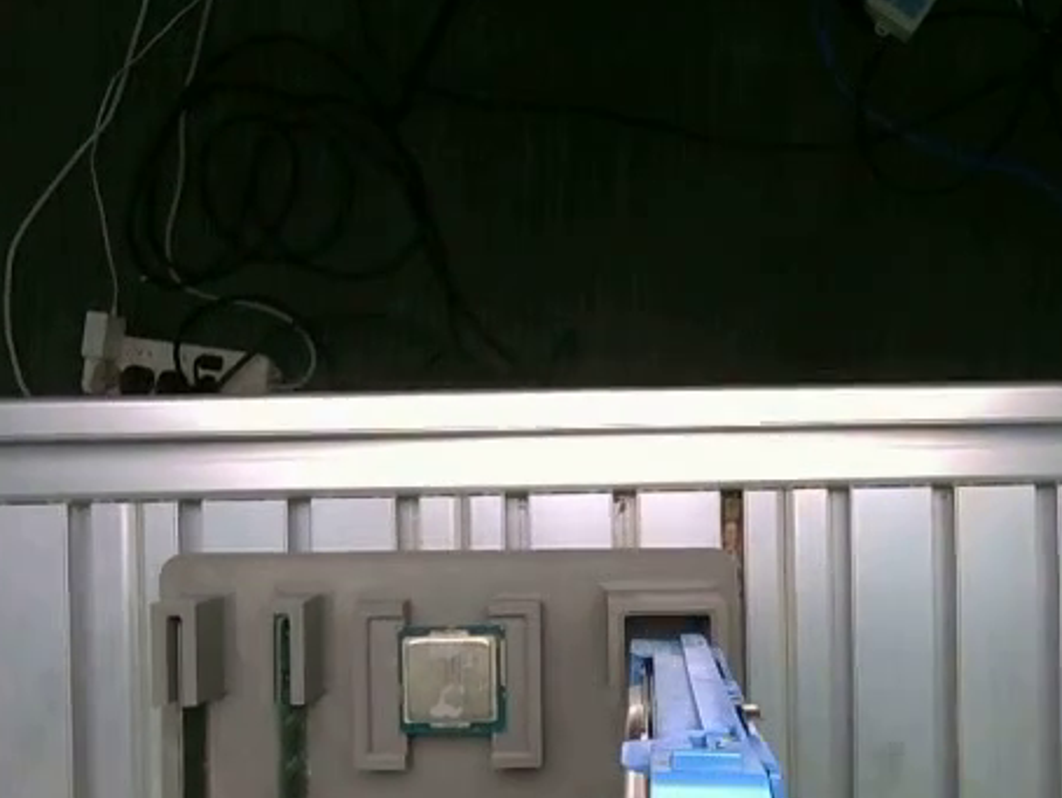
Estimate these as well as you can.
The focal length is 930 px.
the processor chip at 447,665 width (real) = 1.4 inches
